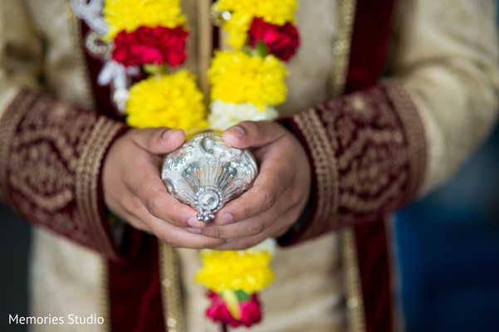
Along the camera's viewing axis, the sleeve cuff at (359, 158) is 0.852 meters out.
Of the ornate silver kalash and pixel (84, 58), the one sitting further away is pixel (84, 58).
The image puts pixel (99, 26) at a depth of 0.870 meters.
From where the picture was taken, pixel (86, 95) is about 0.895 meters away.
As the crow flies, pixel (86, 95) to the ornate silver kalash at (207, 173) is 0.236 meters.
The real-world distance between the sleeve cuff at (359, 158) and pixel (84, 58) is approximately 0.278 meters.
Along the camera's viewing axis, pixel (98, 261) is 0.935 meters out.
